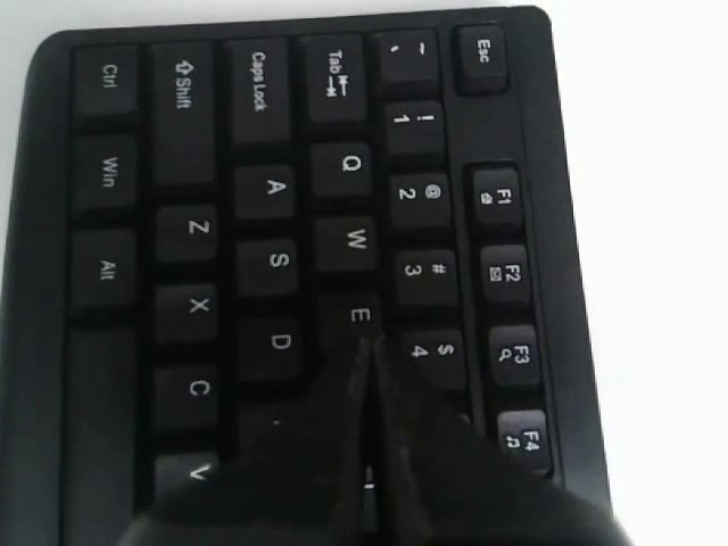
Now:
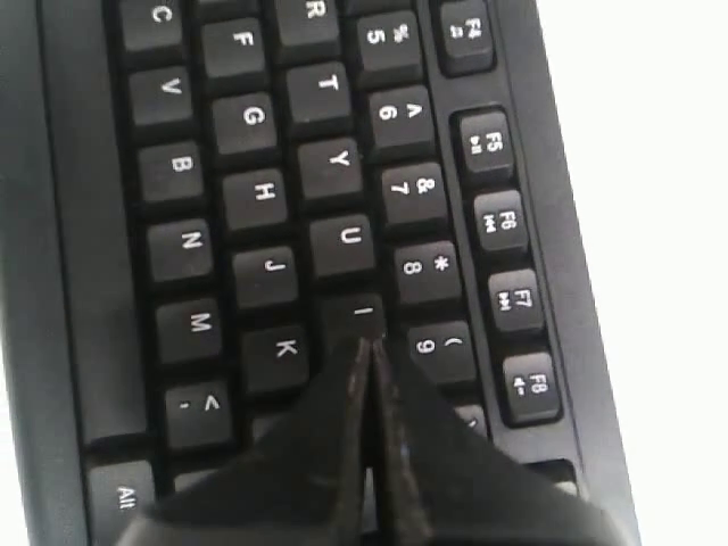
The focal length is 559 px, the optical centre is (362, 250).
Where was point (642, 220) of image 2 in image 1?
out of view
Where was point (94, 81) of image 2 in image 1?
[117, 457]
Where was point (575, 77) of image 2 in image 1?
[630, 458]
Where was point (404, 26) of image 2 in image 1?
hidden
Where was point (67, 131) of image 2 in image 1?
[80, 511]
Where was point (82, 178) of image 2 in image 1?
out of view
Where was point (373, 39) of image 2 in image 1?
hidden
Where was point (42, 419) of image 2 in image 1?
out of view
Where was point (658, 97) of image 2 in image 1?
[715, 487]
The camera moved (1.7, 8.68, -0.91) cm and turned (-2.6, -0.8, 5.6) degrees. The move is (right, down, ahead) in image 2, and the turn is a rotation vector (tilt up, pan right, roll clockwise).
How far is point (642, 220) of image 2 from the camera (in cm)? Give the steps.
In image 1: out of view, so can't triangulate
Depth ≈ 15.2 cm
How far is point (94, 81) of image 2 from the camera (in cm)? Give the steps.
In image 1: (117, 457)
Lens distortion: small
Corrected for the turn = (117, 457) rotated by (2.6, 0.8, -5.6) degrees = (150, 449)
Disparity in y = 449 - 81 = 368 px
Pixels from centre = 449 - 250 = 199 px
Depth = (focal length × move down - pixels from centre × move ahead) / disparity = (559 × 8.68 - 199 × (-0.91)) / 368 = (4852.12 - (-181.09)) / 368 = 5033.21 / 368 = 13.7 cm
